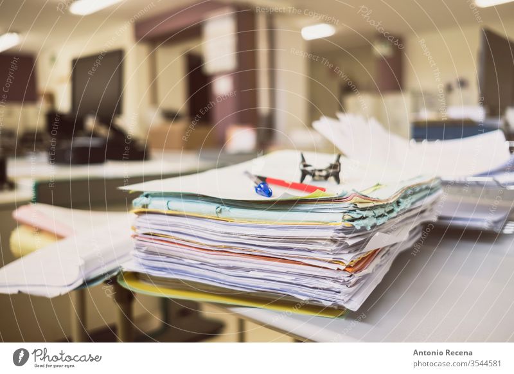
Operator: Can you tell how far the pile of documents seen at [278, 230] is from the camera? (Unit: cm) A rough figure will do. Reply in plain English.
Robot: From the lens, the pile of documents seen at [278, 230] is about 55 centimetres away.
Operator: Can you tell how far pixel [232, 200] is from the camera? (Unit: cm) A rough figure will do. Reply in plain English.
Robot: From the lens, pixel [232, 200] is about 58 centimetres away.
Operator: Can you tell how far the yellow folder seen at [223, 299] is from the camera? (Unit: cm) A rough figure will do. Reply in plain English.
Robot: From the lens, the yellow folder seen at [223, 299] is about 57 centimetres away.
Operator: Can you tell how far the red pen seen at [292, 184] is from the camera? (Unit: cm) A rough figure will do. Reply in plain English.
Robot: From the lens, the red pen seen at [292, 184] is about 64 centimetres away.
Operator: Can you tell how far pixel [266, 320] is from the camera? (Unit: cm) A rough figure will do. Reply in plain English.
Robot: From the lens, pixel [266, 320] is about 55 centimetres away.
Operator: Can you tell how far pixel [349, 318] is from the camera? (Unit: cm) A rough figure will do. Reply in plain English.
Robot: From the lens, pixel [349, 318] is about 54 centimetres away.
